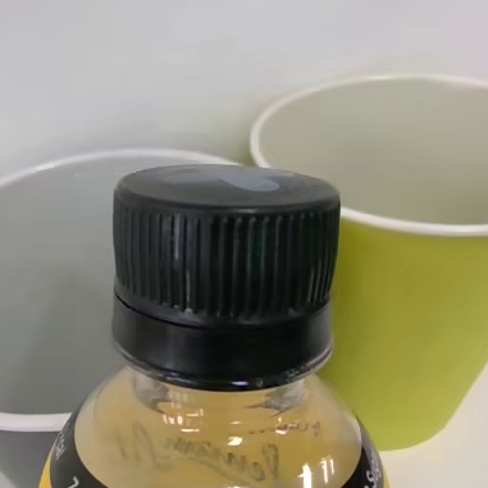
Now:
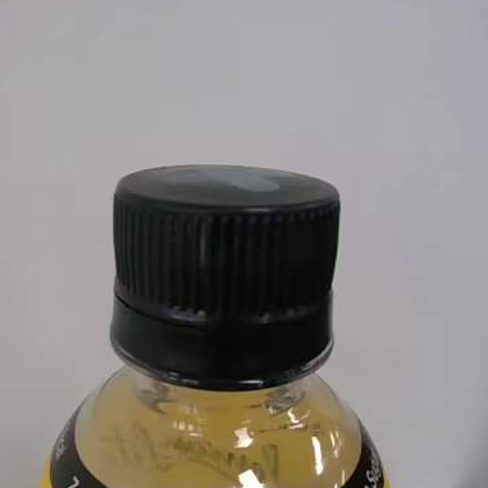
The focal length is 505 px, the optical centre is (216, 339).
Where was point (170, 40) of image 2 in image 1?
out of view
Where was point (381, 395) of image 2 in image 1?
out of view
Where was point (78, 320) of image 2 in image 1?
out of view
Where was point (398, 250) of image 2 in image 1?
out of view
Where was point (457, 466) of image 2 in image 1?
out of view
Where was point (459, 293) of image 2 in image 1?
out of view
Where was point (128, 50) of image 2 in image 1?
out of view
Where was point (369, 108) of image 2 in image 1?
out of view
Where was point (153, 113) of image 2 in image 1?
out of view
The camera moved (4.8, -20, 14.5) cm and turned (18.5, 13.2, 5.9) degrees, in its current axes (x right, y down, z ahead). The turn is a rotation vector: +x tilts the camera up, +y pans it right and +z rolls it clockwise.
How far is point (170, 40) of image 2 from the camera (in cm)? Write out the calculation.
Match in image 1: out of view, so can't triangulate
Depth ≈ 23.8 cm
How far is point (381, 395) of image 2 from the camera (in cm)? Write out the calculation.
Match in image 1: out of view, so can't triangulate
Depth ≈ 43.8 cm
